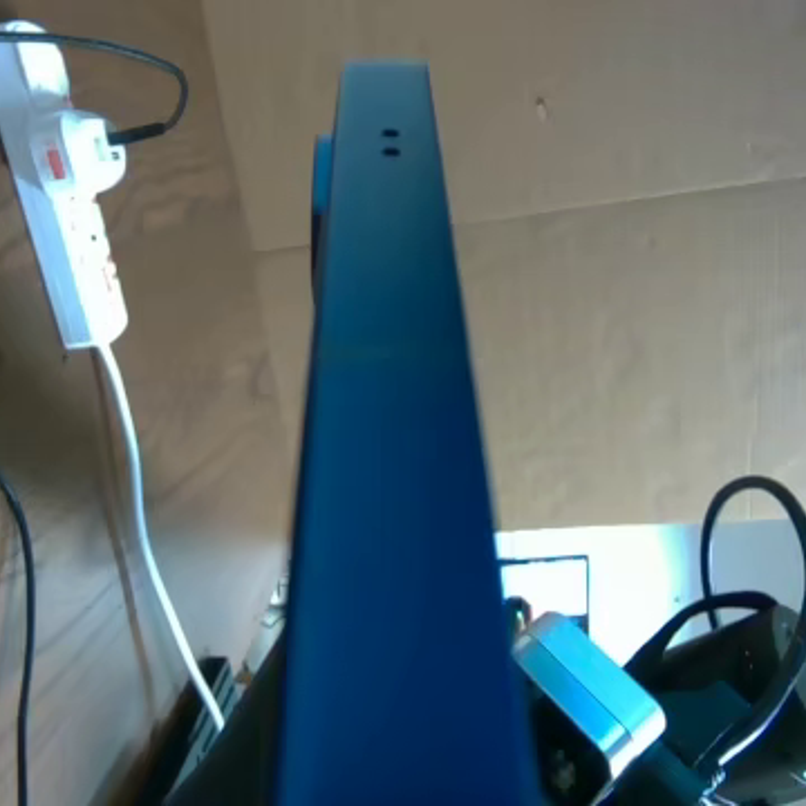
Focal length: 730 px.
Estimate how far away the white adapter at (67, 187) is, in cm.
45.3
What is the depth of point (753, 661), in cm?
24.7
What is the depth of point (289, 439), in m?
0.990
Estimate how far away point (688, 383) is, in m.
0.834
